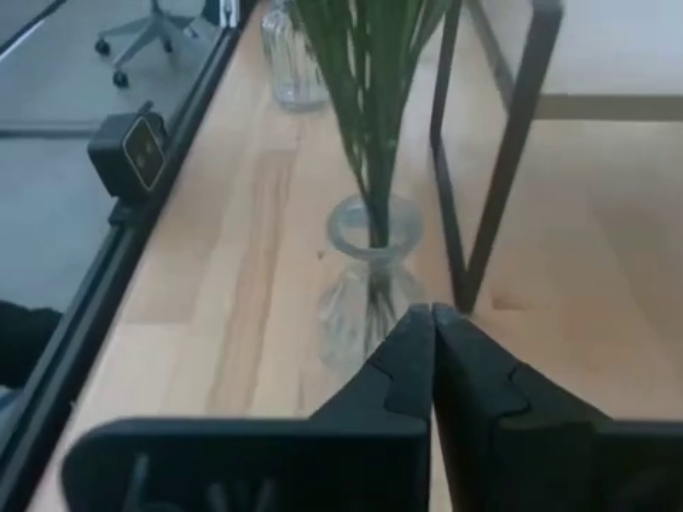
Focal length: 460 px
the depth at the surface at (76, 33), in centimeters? 236.2
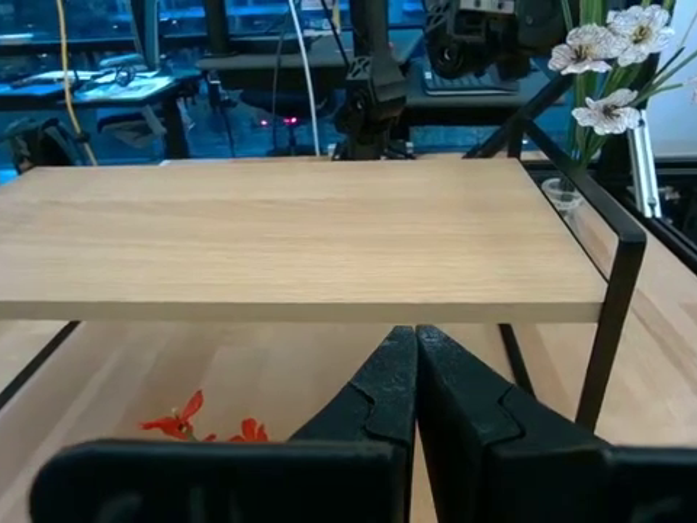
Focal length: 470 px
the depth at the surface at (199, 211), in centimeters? 30.8
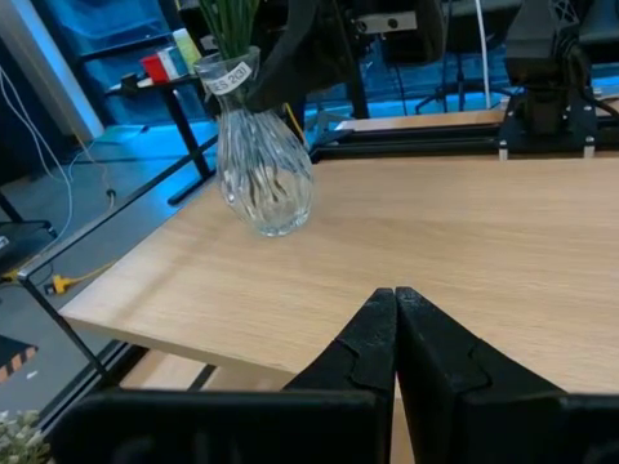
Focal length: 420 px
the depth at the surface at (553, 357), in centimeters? 15.4
